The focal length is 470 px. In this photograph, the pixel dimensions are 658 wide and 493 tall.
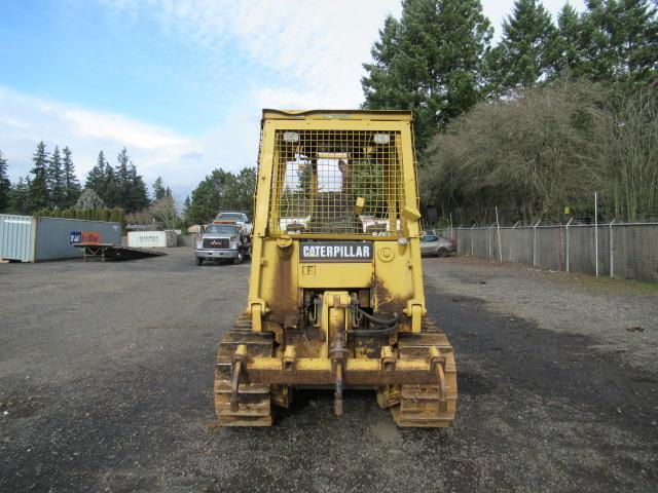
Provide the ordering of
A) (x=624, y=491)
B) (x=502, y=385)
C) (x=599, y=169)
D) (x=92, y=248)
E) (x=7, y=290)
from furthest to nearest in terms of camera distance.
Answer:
(x=92, y=248) > (x=599, y=169) > (x=7, y=290) > (x=502, y=385) > (x=624, y=491)

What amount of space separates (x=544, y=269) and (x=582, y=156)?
467 cm

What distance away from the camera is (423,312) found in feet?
13.1

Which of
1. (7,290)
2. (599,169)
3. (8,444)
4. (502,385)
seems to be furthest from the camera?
(599,169)

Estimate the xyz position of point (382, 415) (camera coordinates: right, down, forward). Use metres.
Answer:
(0.50, 1.58, 4.43)

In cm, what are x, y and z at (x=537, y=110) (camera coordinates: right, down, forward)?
(936, -612, 2134)

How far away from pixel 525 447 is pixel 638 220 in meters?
14.6

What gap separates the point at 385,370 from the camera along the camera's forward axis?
3.53m

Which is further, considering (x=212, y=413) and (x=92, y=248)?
(x=92, y=248)

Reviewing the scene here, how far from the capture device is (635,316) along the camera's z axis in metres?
8.99

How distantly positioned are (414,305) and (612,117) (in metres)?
17.5

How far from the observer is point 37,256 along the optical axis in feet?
78.0

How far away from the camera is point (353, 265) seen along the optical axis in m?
4.10

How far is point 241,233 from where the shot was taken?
1014 inches

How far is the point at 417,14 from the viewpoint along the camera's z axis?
33156 mm

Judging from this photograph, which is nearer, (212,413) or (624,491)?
(624,491)

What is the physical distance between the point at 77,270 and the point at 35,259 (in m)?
6.04

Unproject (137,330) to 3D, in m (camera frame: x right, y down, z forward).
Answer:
(-3.32, 1.45, 8.21)

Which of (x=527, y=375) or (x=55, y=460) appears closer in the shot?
(x=55, y=460)

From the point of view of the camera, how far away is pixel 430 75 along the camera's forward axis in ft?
108

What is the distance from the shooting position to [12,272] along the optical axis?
711 inches

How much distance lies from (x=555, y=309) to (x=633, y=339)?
8.99ft

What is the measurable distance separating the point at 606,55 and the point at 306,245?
33417mm
